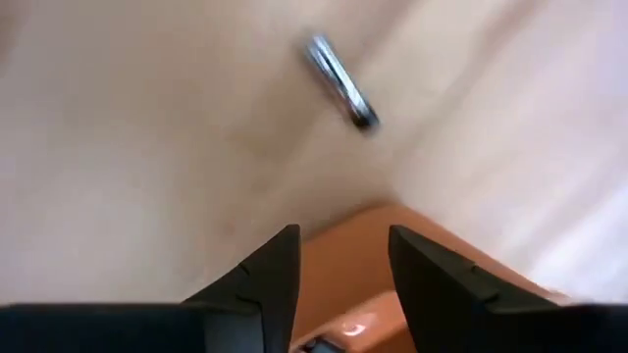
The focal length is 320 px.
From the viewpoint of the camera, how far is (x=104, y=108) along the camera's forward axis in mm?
97

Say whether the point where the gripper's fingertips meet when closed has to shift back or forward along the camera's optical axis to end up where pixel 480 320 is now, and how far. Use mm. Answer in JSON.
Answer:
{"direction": "back", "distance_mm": 52}

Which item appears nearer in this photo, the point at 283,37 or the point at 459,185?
the point at 283,37

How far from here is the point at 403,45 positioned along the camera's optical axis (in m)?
0.119

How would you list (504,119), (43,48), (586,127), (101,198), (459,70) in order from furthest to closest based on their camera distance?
1. (586,127)
2. (504,119)
3. (459,70)
4. (101,198)
5. (43,48)

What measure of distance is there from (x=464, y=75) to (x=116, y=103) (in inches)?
5.23

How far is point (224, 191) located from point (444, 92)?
102 millimetres

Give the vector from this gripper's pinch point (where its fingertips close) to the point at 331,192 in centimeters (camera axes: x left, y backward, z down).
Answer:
(0.4, -3.3, -1.2)

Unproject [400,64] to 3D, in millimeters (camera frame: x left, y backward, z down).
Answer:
(-33, -122, -44)

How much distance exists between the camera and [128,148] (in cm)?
10.5

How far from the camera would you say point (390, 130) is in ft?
0.447

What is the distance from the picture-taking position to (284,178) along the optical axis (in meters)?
0.131

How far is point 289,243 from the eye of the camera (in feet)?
0.282

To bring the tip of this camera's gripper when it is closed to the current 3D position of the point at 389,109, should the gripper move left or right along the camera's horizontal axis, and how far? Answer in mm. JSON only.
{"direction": "right", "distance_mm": 20}

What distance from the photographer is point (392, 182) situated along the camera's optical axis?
0.496ft

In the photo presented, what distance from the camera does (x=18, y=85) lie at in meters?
0.087

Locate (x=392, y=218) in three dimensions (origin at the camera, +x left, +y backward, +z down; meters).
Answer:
(-0.034, -0.142, 0.018)

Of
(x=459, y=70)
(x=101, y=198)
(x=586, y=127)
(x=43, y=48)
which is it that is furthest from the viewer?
(x=586, y=127)

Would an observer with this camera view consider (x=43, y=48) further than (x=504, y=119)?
No

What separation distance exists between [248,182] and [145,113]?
4.4 centimetres

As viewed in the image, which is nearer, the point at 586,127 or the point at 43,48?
the point at 43,48

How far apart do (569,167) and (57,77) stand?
0.256 metres

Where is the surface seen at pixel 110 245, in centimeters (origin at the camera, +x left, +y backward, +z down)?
(7.9, -12.0, 2.6)

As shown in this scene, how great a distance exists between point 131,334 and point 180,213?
0.094 m

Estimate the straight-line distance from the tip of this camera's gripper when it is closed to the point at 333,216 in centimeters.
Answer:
4.1

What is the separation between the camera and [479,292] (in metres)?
0.061

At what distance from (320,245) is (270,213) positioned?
2.6 centimetres
